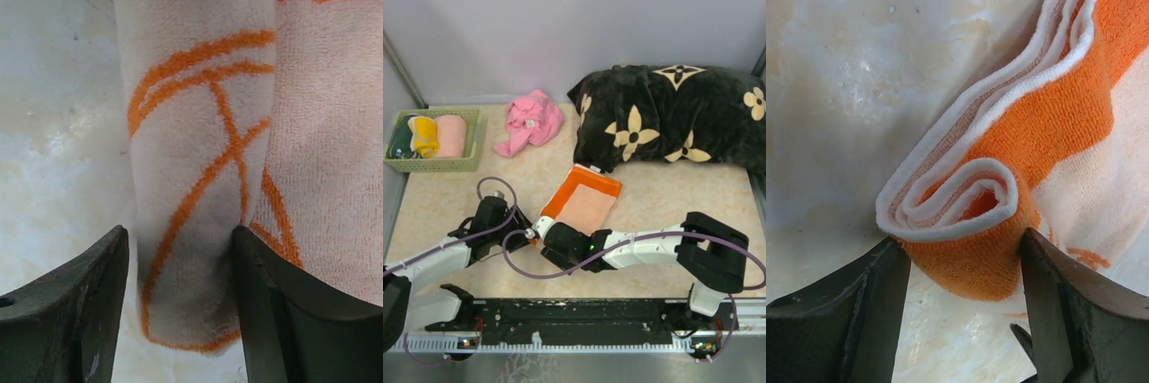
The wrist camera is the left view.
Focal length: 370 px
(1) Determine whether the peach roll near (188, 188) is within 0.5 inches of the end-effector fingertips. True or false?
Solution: False
